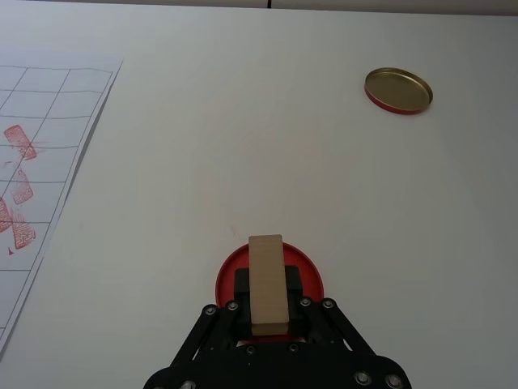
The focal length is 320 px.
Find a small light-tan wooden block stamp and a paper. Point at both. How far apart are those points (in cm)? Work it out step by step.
Small light-tan wooden block stamp: pixel (269, 295), depth ~ 15.7 cm
Paper: pixel (53, 93), depth ~ 27.8 cm
Gap in the image plane ~ 23.2 cm
Depth gap = 27.8 - 15.7 = 12.1 cm
Straight-line distance = sqrt(gap in the image plane**2 + depth gap**2) = sqrt(23.2**2 + 12.1**2) = 26.2 cm
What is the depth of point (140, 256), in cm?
20.6
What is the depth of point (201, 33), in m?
0.346
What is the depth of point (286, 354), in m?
0.112
